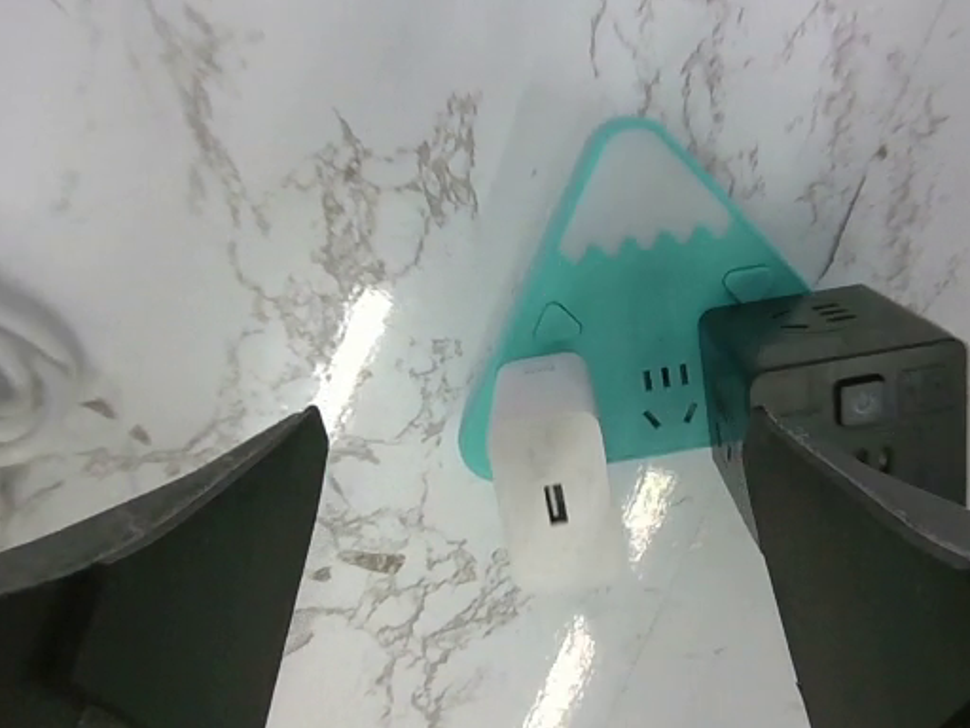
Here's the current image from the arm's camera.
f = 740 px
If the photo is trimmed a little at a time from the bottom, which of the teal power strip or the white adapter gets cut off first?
the white adapter
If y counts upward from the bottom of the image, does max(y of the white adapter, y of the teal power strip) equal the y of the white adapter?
no
